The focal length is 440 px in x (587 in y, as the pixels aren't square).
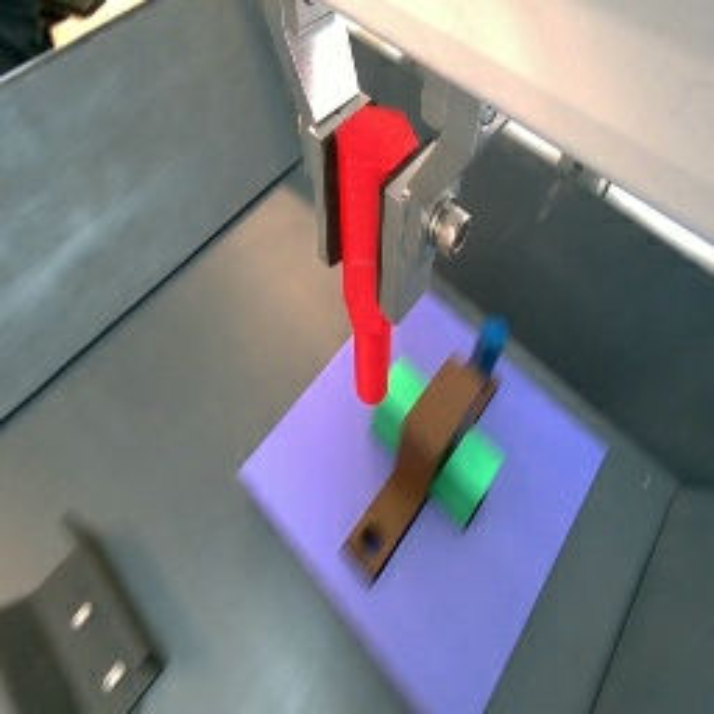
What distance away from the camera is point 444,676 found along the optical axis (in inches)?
12.13

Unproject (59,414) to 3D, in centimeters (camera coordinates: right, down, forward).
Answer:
(-30.1, 4.5, 45.0)

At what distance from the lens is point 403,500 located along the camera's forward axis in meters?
0.351

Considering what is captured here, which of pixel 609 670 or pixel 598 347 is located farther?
pixel 598 347

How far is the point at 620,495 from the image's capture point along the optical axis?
41.9 centimetres

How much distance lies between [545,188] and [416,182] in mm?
333

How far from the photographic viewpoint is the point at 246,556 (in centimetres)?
39.3

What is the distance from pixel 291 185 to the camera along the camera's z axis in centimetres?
59.4

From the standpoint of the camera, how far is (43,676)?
33.7cm

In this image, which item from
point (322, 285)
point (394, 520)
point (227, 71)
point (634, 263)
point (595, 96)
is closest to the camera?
point (595, 96)

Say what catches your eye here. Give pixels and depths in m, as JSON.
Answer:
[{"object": "board", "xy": [536, 548], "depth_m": 0.345}]

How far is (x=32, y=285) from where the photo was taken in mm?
453

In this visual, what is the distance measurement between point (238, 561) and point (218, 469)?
72 mm

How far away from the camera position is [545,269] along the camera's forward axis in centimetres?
42.9

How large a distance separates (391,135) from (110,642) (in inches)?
15.22

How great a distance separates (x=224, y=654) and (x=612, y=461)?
0.390 m

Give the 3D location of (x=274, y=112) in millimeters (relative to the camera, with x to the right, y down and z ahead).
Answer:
(-101, -250, 592)

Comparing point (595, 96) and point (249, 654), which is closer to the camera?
point (595, 96)
